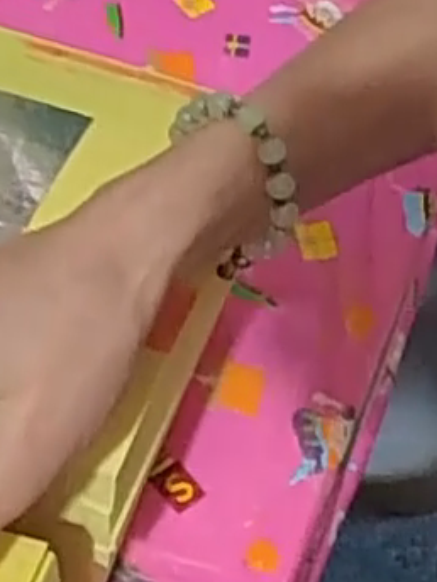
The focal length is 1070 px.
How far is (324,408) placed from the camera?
482 mm

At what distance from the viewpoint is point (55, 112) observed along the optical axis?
387 millimetres

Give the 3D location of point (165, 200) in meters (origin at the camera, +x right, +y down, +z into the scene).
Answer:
(-0.014, -0.025, 0.288)

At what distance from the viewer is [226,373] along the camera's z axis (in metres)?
0.484

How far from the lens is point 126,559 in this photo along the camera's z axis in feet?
1.456

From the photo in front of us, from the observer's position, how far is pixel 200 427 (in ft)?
1.558

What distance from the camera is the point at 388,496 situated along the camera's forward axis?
1211mm

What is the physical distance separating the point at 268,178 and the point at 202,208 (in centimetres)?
2.6

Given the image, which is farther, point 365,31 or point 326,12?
point 326,12

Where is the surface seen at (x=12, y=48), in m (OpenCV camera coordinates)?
(-0.080, -0.094, 0.406)

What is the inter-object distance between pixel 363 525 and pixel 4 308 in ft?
1.395

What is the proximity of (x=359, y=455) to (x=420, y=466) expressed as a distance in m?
0.690

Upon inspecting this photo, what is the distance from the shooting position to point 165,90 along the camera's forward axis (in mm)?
400

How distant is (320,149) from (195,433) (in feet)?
0.647

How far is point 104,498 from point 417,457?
883mm

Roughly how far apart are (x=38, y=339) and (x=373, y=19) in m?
0.151

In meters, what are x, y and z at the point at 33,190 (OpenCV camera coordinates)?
(-0.065, -0.036, 0.372)

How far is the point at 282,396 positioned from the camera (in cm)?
48.9

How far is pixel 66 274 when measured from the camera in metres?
0.270
